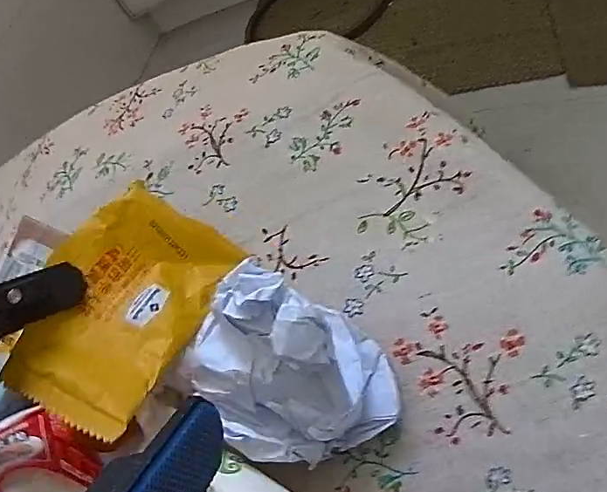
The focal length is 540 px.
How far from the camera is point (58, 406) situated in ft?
0.63

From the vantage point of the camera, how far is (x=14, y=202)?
433mm

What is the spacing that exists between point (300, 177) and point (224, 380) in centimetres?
13.1

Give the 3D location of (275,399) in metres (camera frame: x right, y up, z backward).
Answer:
(-0.012, -0.055, -0.189)

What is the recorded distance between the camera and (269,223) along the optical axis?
0.29 m

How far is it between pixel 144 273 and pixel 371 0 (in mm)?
697

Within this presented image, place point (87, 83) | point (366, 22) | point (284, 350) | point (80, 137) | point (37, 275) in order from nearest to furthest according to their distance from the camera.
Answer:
1. point (284, 350)
2. point (37, 275)
3. point (80, 137)
4. point (366, 22)
5. point (87, 83)

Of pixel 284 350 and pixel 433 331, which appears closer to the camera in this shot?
pixel 284 350

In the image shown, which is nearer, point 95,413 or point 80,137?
point 95,413

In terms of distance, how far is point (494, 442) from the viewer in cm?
18.1

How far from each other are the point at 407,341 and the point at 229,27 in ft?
2.84

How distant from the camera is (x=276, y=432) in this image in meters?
0.19

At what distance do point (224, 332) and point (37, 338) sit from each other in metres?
0.09

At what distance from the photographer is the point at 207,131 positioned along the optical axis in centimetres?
33.8

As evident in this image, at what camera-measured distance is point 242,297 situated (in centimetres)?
18.9

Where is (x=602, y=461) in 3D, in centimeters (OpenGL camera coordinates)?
(10.2, -7.9, -15.9)

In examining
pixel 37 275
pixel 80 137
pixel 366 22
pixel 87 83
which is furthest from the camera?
pixel 87 83

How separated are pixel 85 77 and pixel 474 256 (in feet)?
2.86

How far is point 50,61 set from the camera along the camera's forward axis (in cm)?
81.2

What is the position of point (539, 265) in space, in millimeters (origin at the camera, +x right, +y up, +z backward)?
(98, -8, -210)

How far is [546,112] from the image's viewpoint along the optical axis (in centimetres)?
54.4

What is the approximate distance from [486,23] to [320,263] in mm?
549

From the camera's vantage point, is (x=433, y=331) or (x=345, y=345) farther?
(x=433, y=331)
